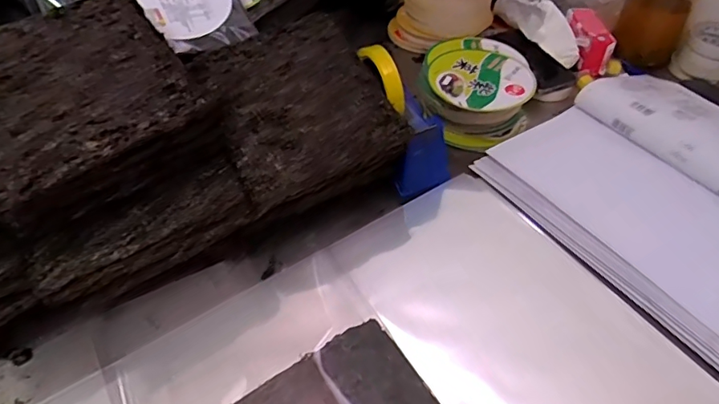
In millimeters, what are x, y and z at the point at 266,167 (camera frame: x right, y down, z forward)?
(-89, -35, 506)

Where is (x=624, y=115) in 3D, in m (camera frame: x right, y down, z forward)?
(0.369, -0.120, 0.654)

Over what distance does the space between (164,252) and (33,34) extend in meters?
0.236

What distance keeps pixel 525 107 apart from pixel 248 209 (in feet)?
1.598

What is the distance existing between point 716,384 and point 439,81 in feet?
1.438

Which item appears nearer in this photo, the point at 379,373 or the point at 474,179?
the point at 379,373

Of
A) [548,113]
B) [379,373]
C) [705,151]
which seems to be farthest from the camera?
[548,113]

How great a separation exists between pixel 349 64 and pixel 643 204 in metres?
0.439

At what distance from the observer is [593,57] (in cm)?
76.7

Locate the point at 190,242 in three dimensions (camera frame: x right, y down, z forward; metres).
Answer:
(-0.159, 0.038, 0.501)

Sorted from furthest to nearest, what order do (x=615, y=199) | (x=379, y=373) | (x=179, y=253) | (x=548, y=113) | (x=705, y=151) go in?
(x=548, y=113), (x=615, y=199), (x=705, y=151), (x=179, y=253), (x=379, y=373)

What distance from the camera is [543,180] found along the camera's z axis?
737mm

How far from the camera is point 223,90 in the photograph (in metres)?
0.545

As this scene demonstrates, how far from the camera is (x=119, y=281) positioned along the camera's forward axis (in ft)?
1.610

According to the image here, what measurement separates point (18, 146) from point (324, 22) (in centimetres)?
32.9

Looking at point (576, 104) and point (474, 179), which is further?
point (576, 104)

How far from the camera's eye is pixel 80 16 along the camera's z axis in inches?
19.97

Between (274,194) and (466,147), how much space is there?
297 millimetres

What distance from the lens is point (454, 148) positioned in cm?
67.6

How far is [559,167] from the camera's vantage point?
0.721 meters

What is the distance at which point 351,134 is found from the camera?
53.2cm

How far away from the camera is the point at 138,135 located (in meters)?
0.430

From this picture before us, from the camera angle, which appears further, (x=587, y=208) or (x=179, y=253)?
(x=587, y=208)
